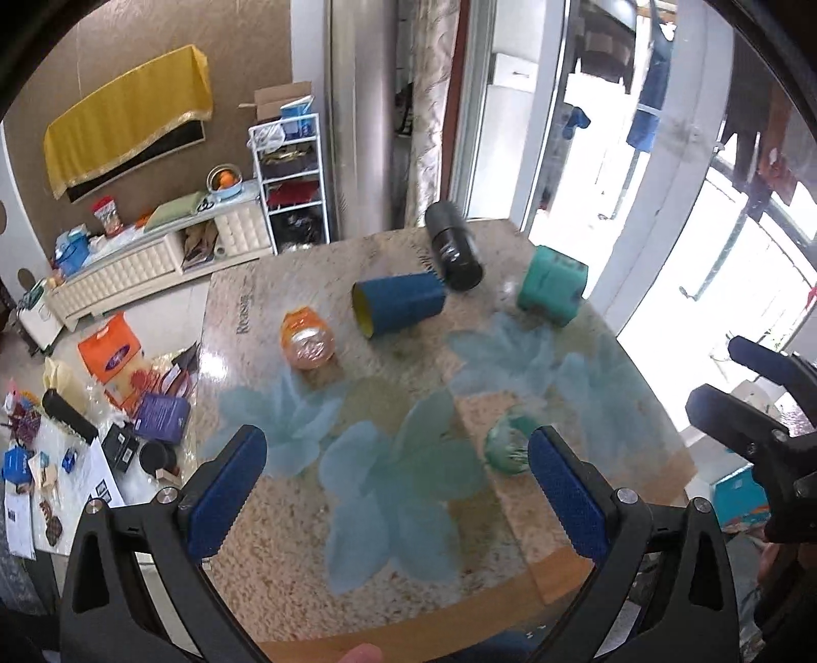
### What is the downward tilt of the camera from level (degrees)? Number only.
50

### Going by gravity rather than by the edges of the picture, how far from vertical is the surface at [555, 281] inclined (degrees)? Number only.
32

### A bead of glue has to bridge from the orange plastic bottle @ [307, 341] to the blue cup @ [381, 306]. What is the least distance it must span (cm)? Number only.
4.7

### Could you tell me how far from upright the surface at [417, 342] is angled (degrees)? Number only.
90

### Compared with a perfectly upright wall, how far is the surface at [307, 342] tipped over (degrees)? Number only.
15

